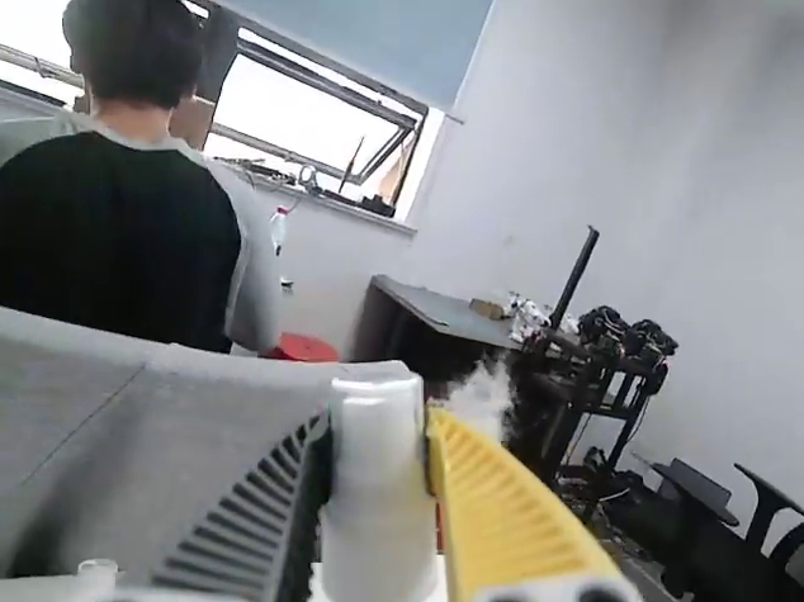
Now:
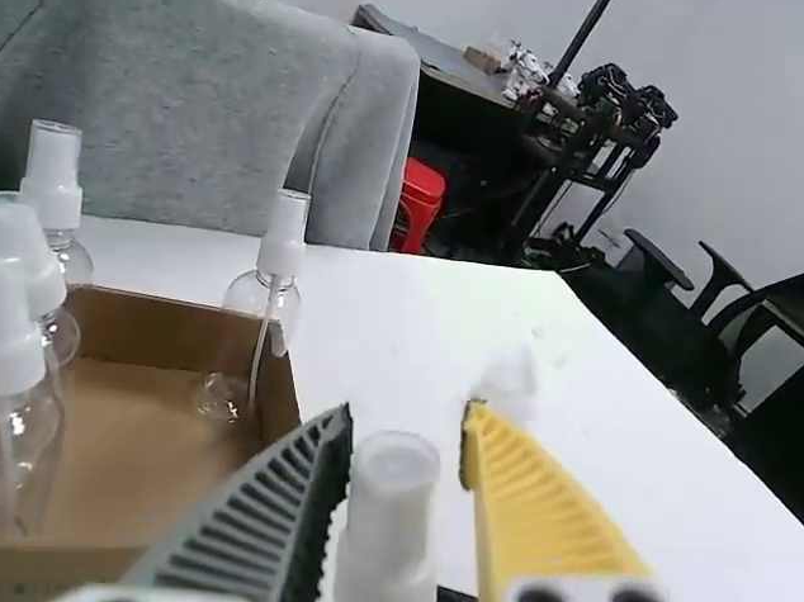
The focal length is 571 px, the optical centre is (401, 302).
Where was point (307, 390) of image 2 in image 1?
out of view
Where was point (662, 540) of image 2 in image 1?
out of view
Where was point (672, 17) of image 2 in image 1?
[653, 253]
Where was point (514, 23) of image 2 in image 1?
[511, 274]
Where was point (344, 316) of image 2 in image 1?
out of view
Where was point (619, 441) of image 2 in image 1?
out of view
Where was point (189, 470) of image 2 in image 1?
out of view
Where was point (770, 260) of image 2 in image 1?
out of view
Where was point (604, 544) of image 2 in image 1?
on the gripper
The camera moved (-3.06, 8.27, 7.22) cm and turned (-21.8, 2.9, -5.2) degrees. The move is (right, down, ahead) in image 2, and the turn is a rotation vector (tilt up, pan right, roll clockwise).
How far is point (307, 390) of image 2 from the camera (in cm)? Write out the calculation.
Same point in image 1: out of view, so can't triangulate
Depth by eye ~ 43.3 cm
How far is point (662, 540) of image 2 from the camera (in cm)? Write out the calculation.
Same point in image 1: out of view, so can't triangulate
Depth by eye ~ 45.2 cm
